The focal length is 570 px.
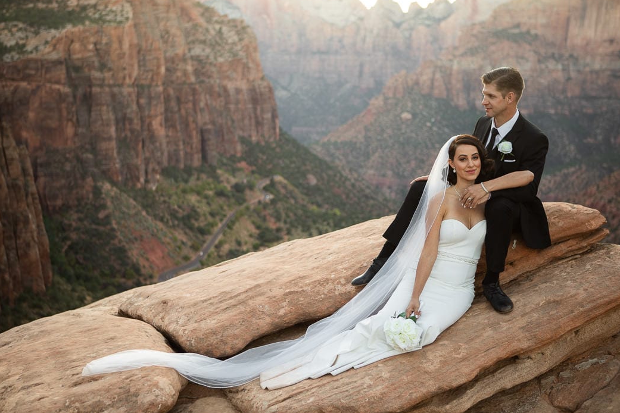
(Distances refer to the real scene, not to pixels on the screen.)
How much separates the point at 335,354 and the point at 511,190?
3344mm

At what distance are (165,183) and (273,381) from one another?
54.2 metres

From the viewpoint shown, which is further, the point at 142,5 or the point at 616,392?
the point at 142,5

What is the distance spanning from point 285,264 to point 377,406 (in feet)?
12.3

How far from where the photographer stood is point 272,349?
8272 millimetres

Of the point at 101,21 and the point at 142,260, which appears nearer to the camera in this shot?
the point at 142,260

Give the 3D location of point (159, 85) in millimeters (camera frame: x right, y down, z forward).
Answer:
(-16284, -13146, 61619)

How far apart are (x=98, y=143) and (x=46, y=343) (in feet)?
152

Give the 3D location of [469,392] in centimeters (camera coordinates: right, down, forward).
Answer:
(215, 252, 772)

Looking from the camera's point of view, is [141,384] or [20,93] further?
[20,93]

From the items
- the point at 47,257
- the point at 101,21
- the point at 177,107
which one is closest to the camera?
the point at 47,257

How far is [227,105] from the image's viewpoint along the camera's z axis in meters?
79.0

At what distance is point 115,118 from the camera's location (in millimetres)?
54646

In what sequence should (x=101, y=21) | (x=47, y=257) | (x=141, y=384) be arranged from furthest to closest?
(x=101, y=21) > (x=47, y=257) > (x=141, y=384)

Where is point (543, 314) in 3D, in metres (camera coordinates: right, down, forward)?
(3.33, 1.54, 8.14)

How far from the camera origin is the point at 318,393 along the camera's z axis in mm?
7266

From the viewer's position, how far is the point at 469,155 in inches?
310

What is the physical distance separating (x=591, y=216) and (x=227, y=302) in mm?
6135

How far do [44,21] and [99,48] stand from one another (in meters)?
5.41

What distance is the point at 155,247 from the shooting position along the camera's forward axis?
47.1 metres

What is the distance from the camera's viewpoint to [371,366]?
749cm

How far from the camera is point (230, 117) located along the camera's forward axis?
7848cm

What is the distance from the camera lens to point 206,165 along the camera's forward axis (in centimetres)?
6833
